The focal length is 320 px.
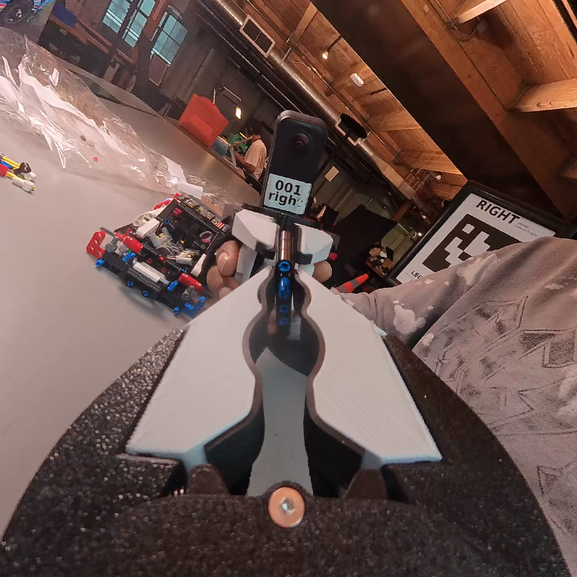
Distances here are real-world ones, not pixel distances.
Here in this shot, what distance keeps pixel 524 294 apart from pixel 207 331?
36.9cm

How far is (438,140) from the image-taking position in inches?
174.51

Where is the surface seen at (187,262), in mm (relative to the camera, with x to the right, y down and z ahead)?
(-110, -26, 343)

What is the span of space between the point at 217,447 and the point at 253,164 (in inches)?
161.81

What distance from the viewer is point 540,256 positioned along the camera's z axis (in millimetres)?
366

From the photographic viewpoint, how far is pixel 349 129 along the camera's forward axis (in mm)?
4224

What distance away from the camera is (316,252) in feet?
0.590

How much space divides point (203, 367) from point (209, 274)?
174 millimetres

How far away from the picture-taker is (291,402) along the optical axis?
32.1cm

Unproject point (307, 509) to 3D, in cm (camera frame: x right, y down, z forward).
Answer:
(0.3, 3.6, 5.0)

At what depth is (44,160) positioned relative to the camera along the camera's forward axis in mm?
403

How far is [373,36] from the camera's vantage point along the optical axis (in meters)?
3.858

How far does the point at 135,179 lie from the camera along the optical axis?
1.652 ft

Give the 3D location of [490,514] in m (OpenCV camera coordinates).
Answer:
(0.035, 0.039, 0.053)

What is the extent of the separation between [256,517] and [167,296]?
0.289 m

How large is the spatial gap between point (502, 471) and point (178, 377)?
0.240 ft

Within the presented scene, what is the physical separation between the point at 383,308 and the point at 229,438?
1.476 ft

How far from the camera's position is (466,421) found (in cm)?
6.9
